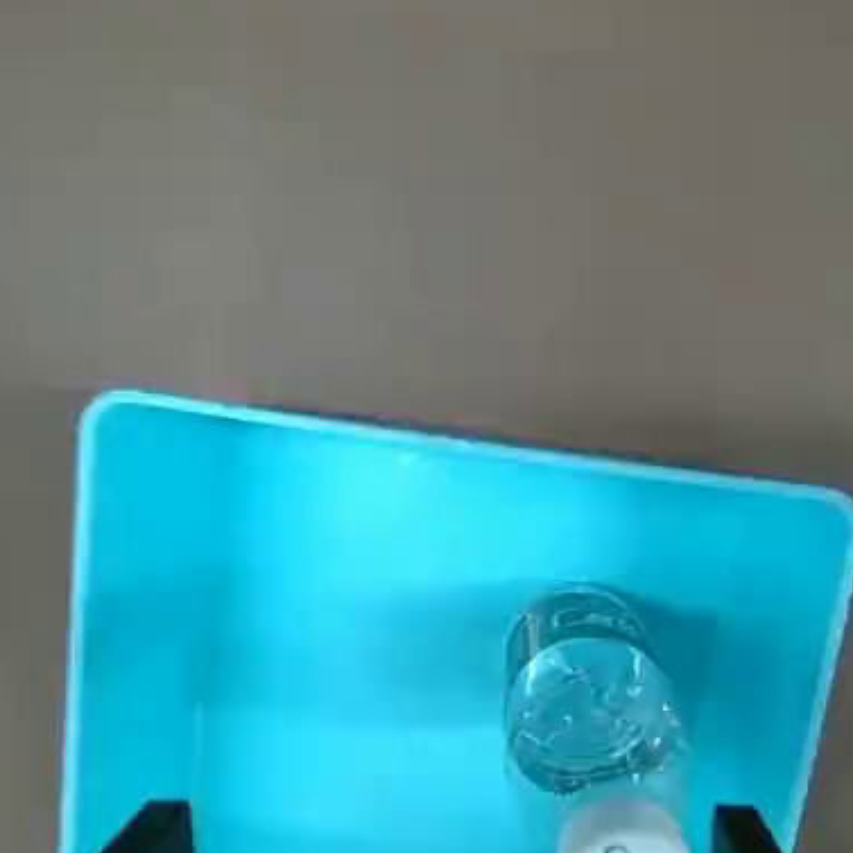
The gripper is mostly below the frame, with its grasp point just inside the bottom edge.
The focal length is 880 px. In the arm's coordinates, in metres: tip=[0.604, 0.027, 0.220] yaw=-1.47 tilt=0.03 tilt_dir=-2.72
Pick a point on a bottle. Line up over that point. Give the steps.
Bottle: pixel (591, 722)
Spot straight below the gripper: (487, 571)
Offset right in the image ≈ 0.035 m
Offset up in the image ≈ -0.027 m
Image right, in the arm's axes = (cos(yaw), sin(yaw)) = (cos(-1.47), sin(-1.47)) = (0.101, -0.995)
Image up, in the arm's axes = (-sin(yaw), cos(yaw)) = (0.995, 0.101)
Move = offset right × image right + offset up × image up = 0.035 × (0.101, -0.995) + (-0.027) × (0.995, 0.101) = (-0.023, -0.038) m
New position = tip + move = (0.604, 0.027) + (-0.023, -0.038) = (0.581, -0.011) m
Length of the move = √((-0.023)² + (-0.038)²) = 0.044 m
Already lined up (within 0.02 m)? 0.044 ≥ 0.02, so no
